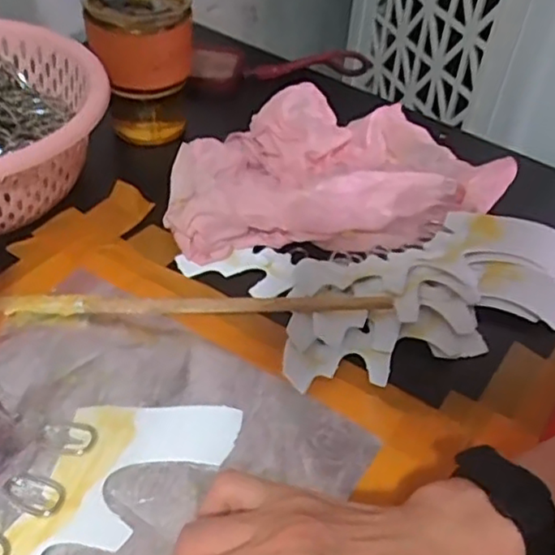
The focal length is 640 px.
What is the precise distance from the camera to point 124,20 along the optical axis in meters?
0.51

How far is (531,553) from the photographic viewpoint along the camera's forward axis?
281mm

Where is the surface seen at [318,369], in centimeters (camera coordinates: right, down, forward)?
(2.7, 6.0, 40.8)

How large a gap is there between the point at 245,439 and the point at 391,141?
0.30 metres

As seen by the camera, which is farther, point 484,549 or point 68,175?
point 68,175

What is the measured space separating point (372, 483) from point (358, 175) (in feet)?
0.81

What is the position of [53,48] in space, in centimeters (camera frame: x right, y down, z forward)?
(-18.2, -18.4, 54.4)

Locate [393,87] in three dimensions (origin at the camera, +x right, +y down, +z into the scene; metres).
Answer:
(0.150, -0.240, 0.848)

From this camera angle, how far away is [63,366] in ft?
1.31

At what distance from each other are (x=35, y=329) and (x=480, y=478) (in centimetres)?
29.0

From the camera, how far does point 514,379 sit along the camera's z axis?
42.0 centimetres

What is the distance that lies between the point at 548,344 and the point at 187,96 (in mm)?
396

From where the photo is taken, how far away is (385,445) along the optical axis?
0.37 meters

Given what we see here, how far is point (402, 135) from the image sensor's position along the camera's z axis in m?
0.56

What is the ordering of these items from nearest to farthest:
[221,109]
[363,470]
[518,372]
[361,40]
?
[363,470], [518,372], [221,109], [361,40]

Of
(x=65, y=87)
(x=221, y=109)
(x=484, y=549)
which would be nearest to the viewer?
(x=484, y=549)

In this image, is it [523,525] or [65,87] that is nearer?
[523,525]

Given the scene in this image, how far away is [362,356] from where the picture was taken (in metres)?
0.42

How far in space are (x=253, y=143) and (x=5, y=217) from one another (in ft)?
0.66

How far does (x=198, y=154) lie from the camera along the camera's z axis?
20.24 inches

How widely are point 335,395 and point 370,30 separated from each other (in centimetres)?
60.0

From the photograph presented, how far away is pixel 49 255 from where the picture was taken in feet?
1.55
